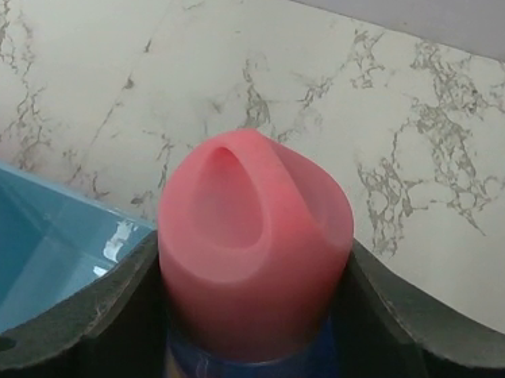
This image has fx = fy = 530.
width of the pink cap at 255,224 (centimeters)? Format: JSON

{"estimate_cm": 4}

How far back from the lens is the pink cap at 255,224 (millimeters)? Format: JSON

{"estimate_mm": 106}

